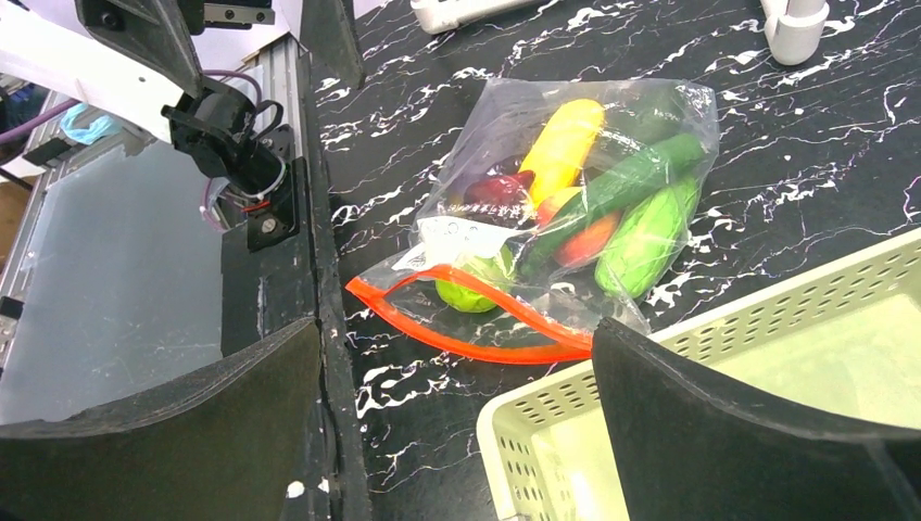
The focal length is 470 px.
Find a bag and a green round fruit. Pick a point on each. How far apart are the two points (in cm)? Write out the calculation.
Bag: pixel (547, 239), depth ≈ 33.0 cm
Green round fruit: pixel (490, 268), depth ≈ 32.0 cm
Difference across the image ≈ 4.6 cm
Depth difference = 33.0 - 32.0 = 1.0 cm
Distance = sqrt(difference across the image^2 + depth difference^2) = sqrt(4.6^2 + 1.0^2) = 4.7 cm
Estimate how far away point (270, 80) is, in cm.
73.8
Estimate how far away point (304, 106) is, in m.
0.67
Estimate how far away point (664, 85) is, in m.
0.36
